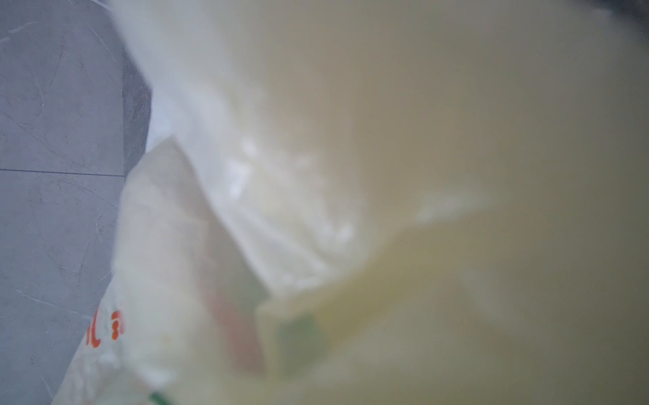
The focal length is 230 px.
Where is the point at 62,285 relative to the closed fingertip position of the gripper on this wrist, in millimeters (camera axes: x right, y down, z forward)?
(-405, 77, 276)

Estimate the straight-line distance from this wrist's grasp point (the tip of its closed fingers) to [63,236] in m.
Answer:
0.484

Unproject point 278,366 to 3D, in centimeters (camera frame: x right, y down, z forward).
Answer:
(-1.0, 4.6, 6.8)

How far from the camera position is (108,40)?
394 millimetres

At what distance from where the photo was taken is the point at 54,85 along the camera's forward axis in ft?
1.151

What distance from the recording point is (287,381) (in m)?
0.064

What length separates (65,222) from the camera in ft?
1.207

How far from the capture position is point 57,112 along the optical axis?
35.5 cm

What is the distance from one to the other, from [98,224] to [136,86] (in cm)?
24.9

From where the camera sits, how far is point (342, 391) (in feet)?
0.204

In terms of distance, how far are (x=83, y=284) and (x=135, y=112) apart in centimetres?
30.1

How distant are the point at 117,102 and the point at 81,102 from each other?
48 mm

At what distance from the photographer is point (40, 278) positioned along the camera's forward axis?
0.352 m

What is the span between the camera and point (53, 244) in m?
0.360

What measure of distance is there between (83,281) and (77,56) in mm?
351

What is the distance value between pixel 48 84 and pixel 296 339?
523 millimetres

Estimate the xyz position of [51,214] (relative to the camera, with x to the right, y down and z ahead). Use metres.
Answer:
(-0.407, 0.017, 0.356)

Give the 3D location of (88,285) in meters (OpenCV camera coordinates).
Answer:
(-0.387, 0.136, 0.395)

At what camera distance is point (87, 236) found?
0.391 m

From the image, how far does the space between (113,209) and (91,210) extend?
0.029 metres
